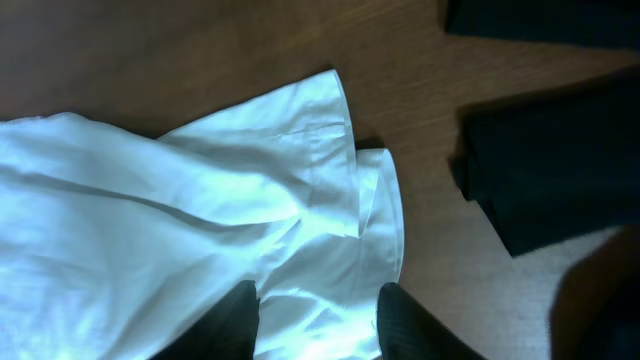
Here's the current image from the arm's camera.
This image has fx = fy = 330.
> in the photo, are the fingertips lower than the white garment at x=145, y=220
Yes.
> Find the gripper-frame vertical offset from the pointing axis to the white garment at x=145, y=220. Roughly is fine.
8 centimetres down.
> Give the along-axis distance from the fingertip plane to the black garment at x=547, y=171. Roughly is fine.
10 centimetres.
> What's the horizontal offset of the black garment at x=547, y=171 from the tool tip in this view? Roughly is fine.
13 centimetres right.
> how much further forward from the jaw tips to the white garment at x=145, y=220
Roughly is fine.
17 centimetres.
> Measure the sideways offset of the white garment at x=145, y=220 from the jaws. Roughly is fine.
15 centimetres left.
